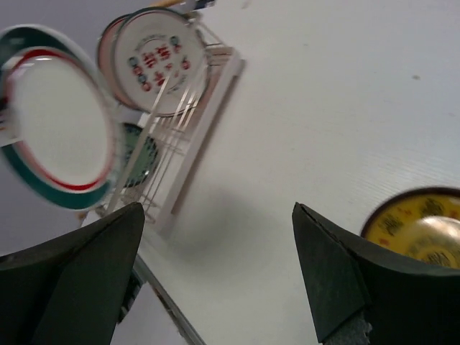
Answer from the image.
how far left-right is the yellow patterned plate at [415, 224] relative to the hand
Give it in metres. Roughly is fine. 0.21 metres right
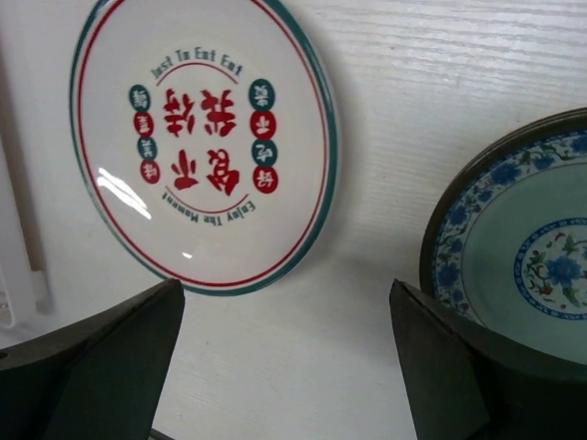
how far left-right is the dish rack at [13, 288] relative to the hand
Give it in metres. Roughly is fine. 0.27 metres left
